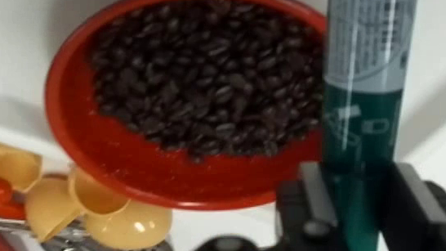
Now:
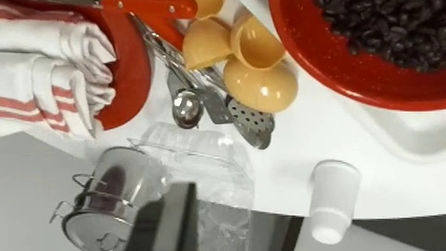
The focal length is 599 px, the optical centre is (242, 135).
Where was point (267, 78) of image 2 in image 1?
[131, 214]
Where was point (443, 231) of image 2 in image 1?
hidden
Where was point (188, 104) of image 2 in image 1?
out of view
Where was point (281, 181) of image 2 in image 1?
out of view
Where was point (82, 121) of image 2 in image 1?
out of view
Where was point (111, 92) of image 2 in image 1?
out of view
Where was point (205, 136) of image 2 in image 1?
out of view
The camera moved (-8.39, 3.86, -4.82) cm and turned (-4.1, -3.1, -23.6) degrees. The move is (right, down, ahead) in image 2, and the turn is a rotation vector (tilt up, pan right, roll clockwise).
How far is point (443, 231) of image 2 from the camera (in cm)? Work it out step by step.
Match in image 1: hidden, so can't triangulate
Depth by eye ≈ 116.4 cm
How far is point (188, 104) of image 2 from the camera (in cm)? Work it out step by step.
Match in image 1: out of view, so can't triangulate
Depth by eye ≈ 53.5 cm
